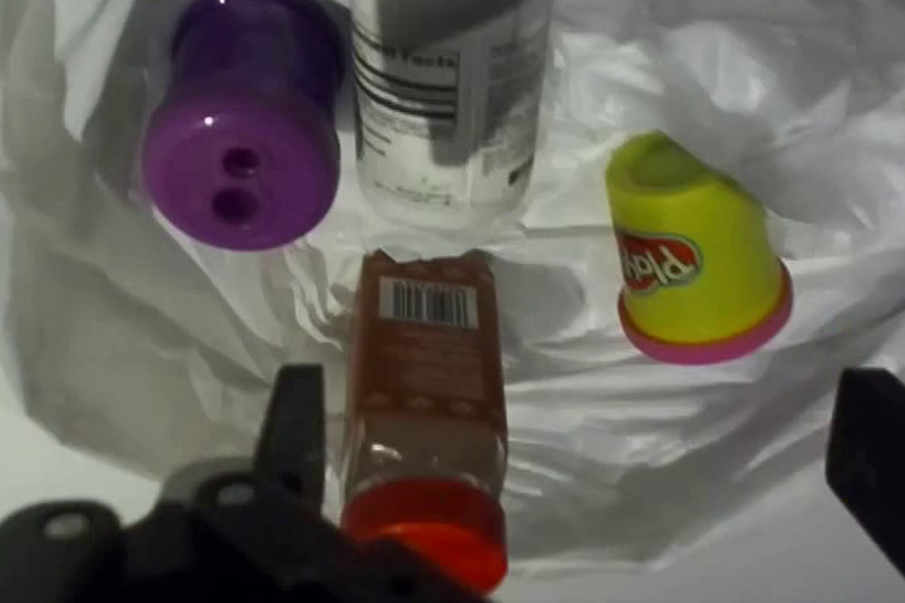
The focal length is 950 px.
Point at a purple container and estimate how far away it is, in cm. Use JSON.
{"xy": [238, 138], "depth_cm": 21.1}
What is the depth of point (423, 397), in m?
0.261
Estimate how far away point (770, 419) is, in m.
0.298
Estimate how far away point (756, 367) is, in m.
0.309
